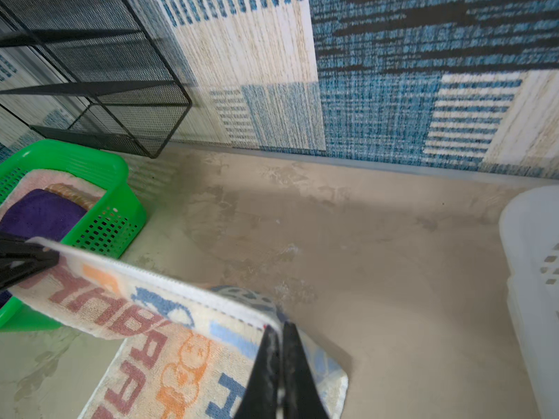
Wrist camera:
Q1. Judging from the image, how far is the towel at (151, 359) from the spot at (197, 370)?
A1. About 0.063 metres apart.

Q2. how far the spot at (465, 378) from the spot at (110, 360)
A2. Best guess: 0.377 metres.

Q3. Depth check: is the towel at (151, 359) in front of the spot at (465, 378) from the camera's point of view?
A3. No

Q4. Range to the spot at (355, 308)?
A4. Estimated at 0.249 metres.

Q5. Give the depth of the spot at (289, 144) relative to the camera.
A5. Its depth is about 0.420 metres.

Q6. Tell me which of the spot at (444, 149) and the spot at (197, 370) is more distant from the lens.
A6. That would be the spot at (444, 149).

